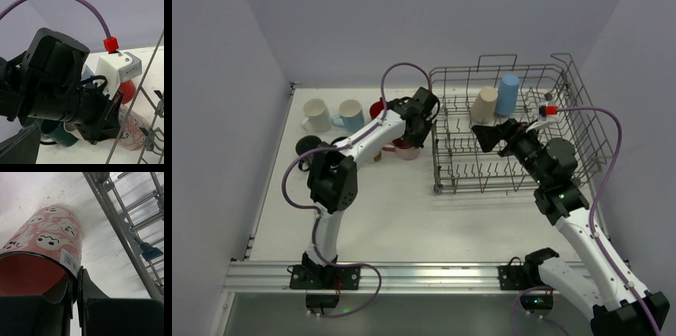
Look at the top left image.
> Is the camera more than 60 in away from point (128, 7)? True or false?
false
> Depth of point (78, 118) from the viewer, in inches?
13.4 in
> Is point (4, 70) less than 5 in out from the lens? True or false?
false
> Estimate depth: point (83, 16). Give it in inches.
32.1 in
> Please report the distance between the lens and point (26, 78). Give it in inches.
11.0 in
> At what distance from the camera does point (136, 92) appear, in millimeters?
384 mm
